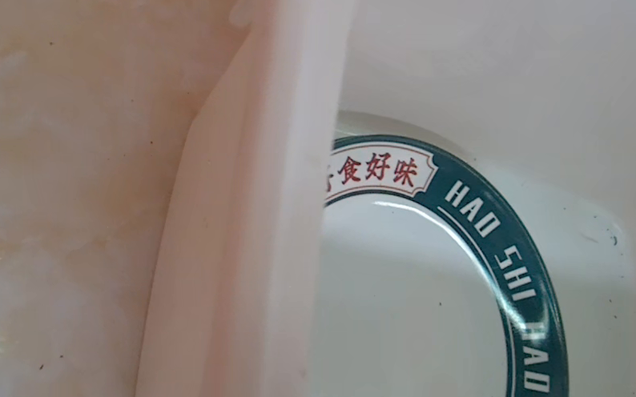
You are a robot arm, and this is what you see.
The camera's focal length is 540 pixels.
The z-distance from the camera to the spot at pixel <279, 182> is 2.8in.
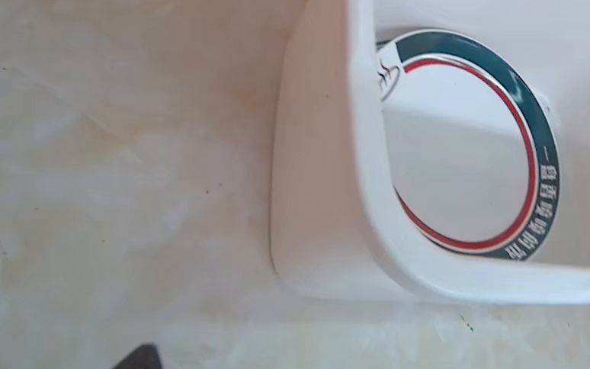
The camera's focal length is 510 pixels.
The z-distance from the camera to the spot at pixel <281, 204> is 13.0in.
